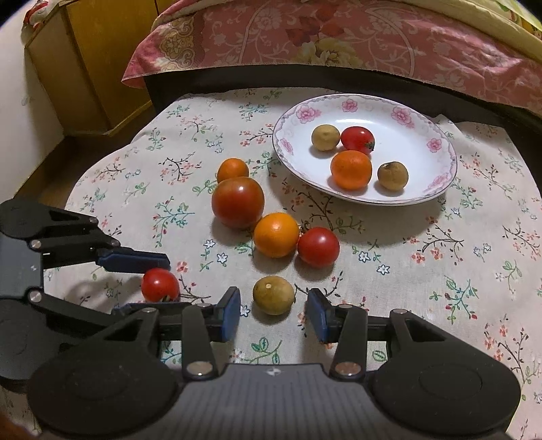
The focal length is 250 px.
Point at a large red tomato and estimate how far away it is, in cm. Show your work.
Position in the image: (318, 246)
Edges: (301, 236), (337, 258)
Apparent size = sqrt((337 - 301)**2 + (258 - 236)**2) = 42 px
True size ~ 2.9 cm
Distance = focal length * true size / apparent size = 250 * 2.9 / 42 = 17.3 cm
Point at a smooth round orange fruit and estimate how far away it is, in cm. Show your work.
Position in the image: (275, 236)
Edges: (269, 256), (283, 213)
Apparent size = sqrt((283 - 269)**2 + (256 - 213)**2) = 45 px
True size ~ 3.3 cm
Distance = focal length * true size / apparent size = 250 * 3.3 / 45 = 18.3 cm
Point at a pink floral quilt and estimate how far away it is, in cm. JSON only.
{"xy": [392, 37], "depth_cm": 22.4}
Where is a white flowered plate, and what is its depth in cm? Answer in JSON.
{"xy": [407, 138], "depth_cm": 24.1}
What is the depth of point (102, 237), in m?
0.151
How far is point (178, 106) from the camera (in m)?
0.367
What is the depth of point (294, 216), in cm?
21.4
